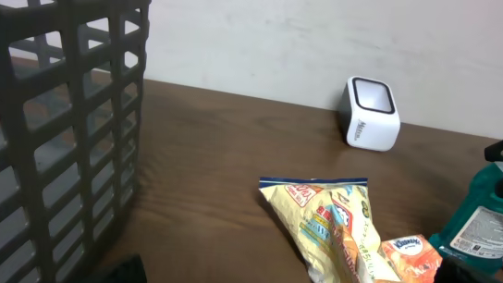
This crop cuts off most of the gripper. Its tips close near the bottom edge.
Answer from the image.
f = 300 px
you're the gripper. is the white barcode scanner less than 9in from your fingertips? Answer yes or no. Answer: no
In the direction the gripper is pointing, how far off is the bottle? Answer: 6.4in more.
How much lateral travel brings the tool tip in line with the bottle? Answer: About 7.7in to the right.
